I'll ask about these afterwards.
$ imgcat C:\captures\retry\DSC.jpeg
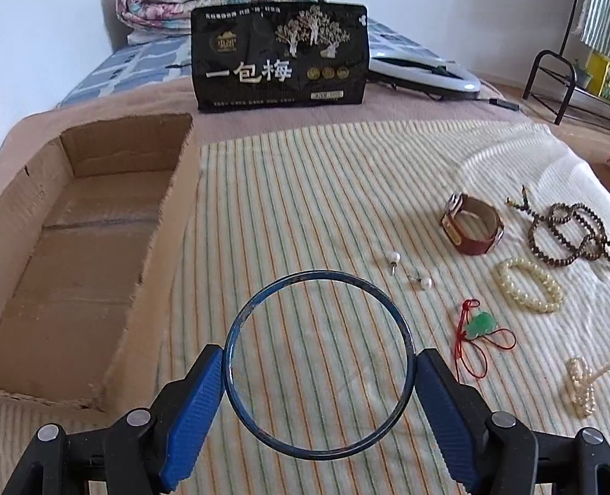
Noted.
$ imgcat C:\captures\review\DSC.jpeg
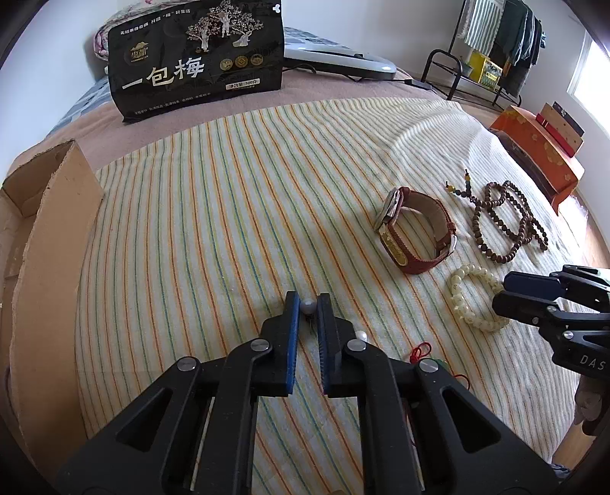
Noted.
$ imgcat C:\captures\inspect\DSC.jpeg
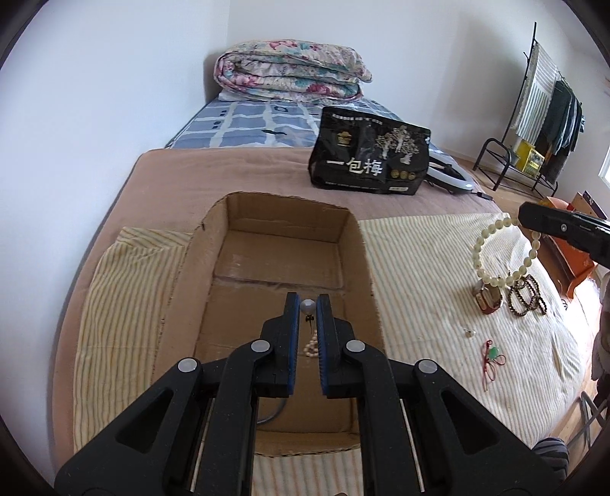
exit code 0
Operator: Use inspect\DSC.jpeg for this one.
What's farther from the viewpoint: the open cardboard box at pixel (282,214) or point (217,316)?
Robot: the open cardboard box at pixel (282,214)
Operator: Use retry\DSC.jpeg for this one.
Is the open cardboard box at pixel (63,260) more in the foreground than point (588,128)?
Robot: yes
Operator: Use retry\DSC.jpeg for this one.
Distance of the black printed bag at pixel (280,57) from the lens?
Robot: 387 millimetres
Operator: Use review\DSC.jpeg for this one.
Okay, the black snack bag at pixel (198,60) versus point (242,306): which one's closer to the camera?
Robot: point (242,306)
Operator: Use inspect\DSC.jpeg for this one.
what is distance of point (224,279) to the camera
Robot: 256 millimetres
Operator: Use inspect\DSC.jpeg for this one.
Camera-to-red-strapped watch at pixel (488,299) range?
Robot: 285 millimetres
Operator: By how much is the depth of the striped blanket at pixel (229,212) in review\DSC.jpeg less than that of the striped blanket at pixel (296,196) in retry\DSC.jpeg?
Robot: 141 millimetres
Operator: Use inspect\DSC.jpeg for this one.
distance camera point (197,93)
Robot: 750 millimetres
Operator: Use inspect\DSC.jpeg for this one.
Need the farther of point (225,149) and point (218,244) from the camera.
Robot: point (225,149)
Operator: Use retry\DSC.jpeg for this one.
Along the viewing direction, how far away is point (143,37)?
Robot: 871 millimetres
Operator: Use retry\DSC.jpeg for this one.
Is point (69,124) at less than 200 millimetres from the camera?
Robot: no
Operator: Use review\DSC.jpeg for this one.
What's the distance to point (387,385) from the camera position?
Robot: 57 millimetres
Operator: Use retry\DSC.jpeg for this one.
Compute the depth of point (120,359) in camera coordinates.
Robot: 125 millimetres
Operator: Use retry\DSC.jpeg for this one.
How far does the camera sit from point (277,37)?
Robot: 373 millimetres
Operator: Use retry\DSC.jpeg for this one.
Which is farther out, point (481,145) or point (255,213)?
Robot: point (481,145)
